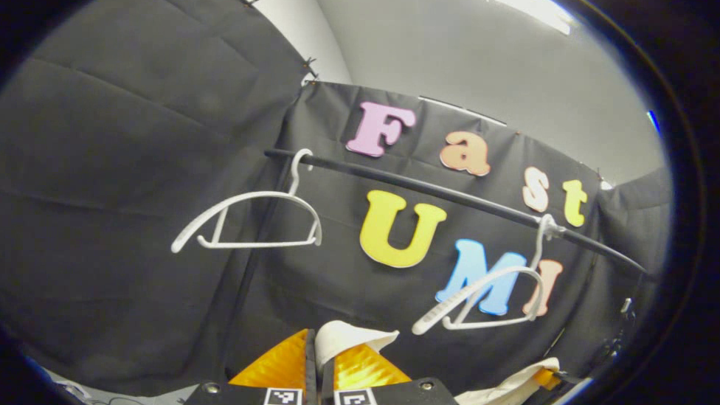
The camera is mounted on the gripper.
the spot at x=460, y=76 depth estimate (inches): 80
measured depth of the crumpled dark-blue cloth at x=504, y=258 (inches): no crumpled dark-blue cloth in this image
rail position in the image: x=457, y=198
